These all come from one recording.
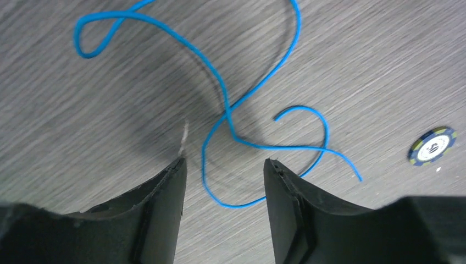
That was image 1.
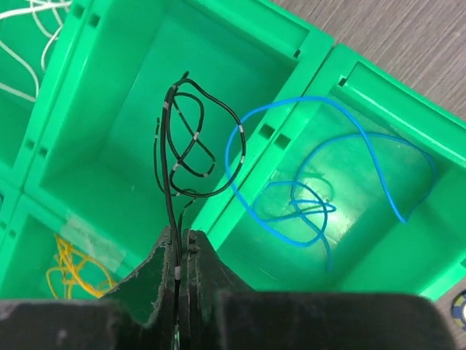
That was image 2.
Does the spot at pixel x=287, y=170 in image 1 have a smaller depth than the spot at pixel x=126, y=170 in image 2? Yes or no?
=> yes
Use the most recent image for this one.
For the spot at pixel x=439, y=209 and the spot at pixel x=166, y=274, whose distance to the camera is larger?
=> spot at pixel x=439, y=209
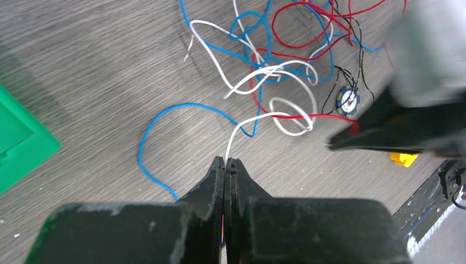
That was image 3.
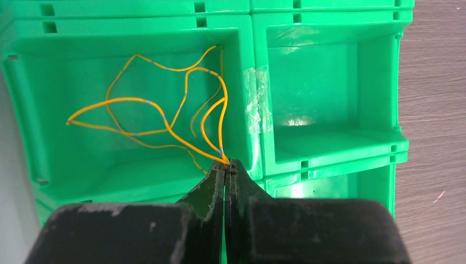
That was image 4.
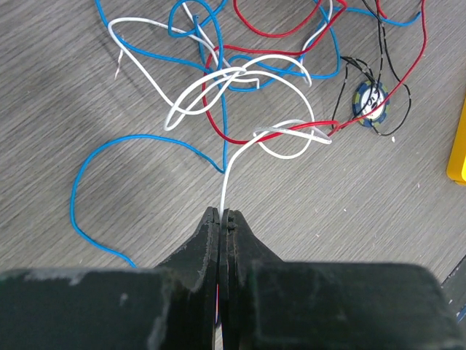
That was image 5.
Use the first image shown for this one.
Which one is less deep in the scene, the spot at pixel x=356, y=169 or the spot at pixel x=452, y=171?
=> spot at pixel x=356, y=169
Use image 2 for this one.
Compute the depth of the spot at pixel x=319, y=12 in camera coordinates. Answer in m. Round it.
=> 0.25
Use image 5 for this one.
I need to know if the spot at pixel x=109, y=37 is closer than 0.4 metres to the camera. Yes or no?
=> yes
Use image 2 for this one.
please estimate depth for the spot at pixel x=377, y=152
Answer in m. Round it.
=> 0.27
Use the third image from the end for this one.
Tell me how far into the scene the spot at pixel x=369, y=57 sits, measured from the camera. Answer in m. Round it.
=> 0.30
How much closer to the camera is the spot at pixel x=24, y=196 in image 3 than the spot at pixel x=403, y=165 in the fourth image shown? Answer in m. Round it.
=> 0.15
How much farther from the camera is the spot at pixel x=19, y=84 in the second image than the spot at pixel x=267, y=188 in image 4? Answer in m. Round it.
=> 0.12
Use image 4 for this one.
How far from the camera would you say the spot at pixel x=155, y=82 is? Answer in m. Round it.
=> 0.23
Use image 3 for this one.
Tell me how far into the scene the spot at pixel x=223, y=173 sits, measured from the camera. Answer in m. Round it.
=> 0.11
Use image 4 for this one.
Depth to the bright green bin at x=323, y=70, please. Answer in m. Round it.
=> 0.27
